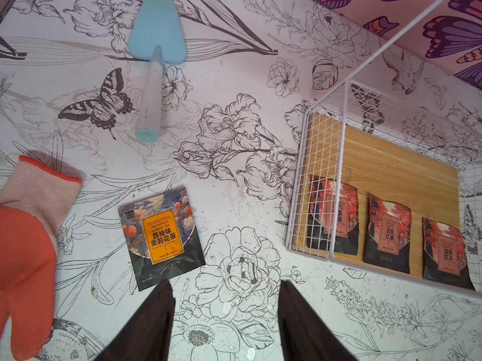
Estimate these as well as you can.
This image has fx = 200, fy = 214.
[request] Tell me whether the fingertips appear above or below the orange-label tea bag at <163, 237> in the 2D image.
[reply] below
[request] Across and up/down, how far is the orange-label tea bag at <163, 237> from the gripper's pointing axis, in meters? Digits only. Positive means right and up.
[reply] [-0.074, -0.076]
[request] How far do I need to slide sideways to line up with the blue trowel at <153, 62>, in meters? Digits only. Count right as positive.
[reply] -0.094
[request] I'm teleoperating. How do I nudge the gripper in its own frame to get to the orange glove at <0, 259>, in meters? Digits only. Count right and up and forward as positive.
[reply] [-0.221, -0.068, 0.079]
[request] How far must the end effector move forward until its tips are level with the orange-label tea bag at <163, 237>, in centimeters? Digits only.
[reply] 11.7
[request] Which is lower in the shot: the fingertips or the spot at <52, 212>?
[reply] the fingertips
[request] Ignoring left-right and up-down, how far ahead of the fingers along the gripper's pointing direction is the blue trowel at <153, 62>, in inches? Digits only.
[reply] 9.1
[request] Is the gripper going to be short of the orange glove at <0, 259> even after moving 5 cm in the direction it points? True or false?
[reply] true
